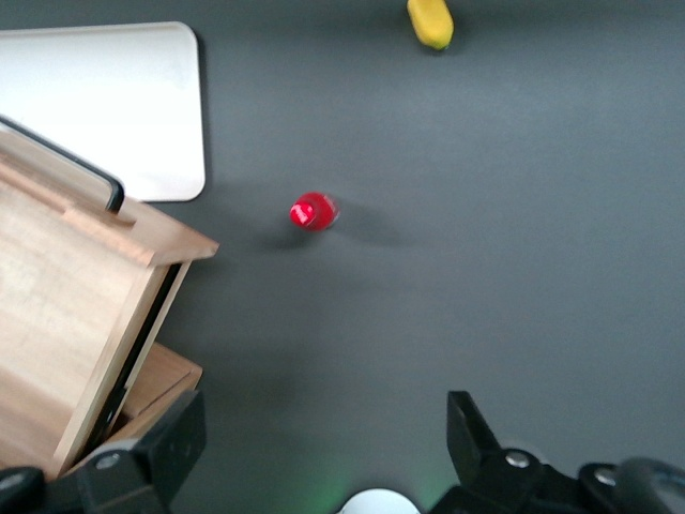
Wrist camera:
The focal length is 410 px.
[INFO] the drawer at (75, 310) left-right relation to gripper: Left.
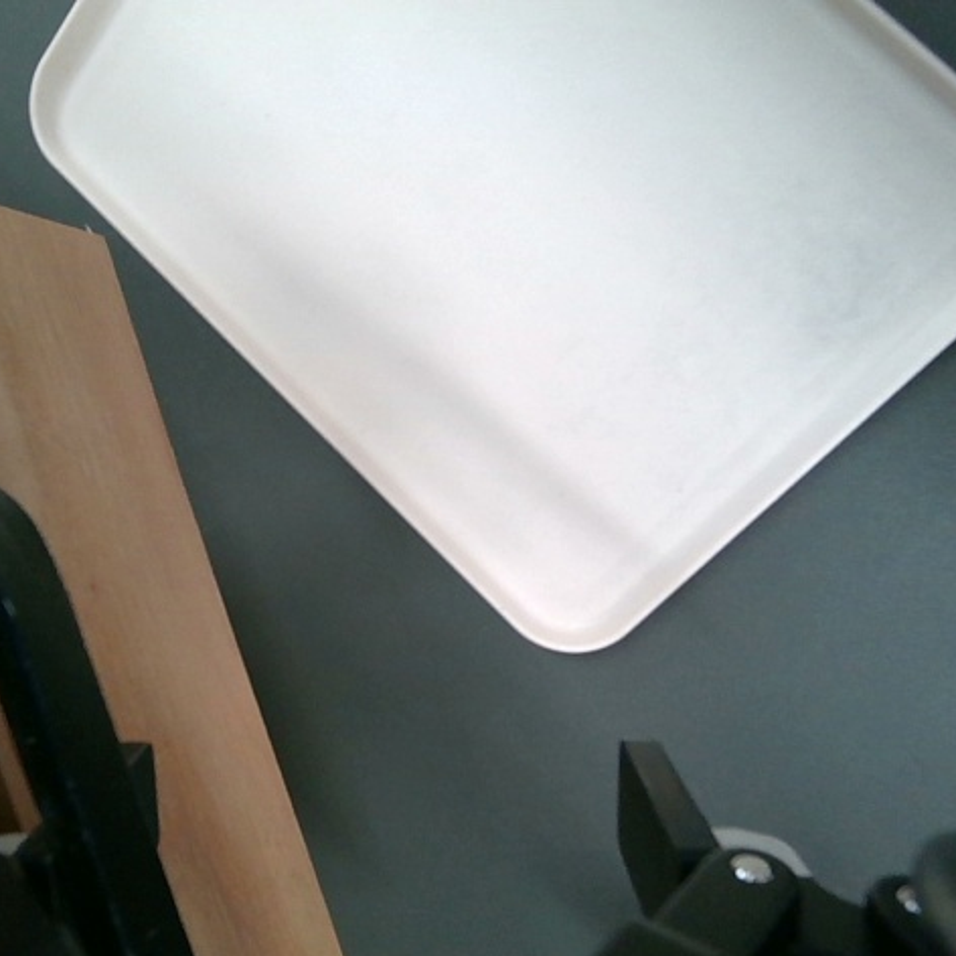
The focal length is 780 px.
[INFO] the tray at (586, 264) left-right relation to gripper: Right.
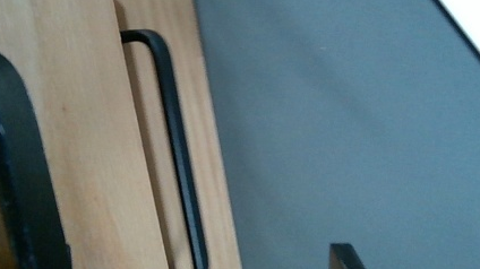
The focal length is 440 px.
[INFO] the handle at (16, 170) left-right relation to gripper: Left.
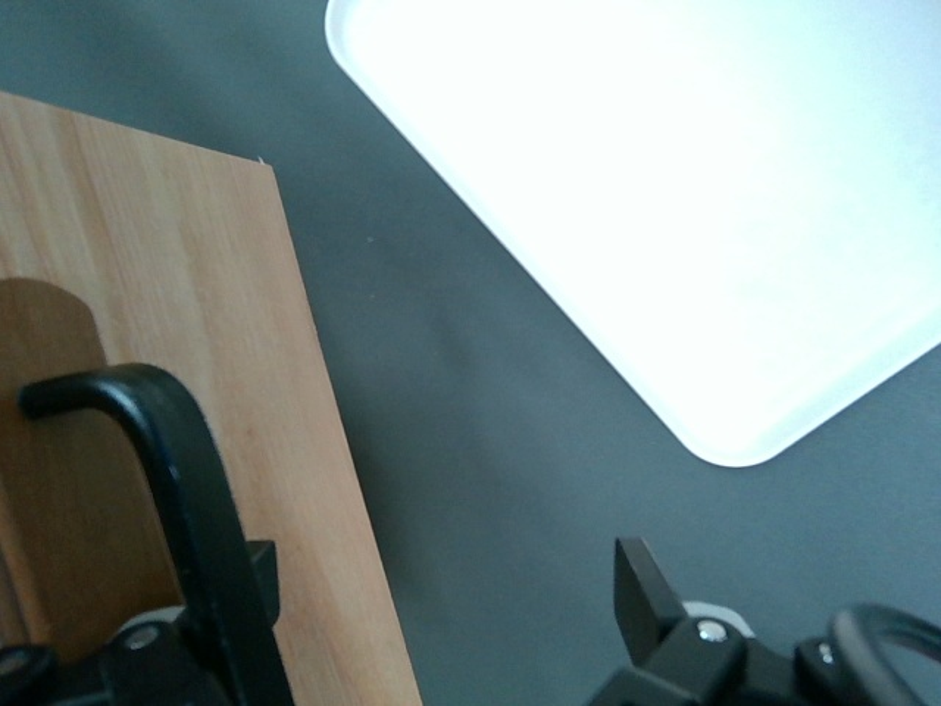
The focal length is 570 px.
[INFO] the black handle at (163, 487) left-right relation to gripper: Left.
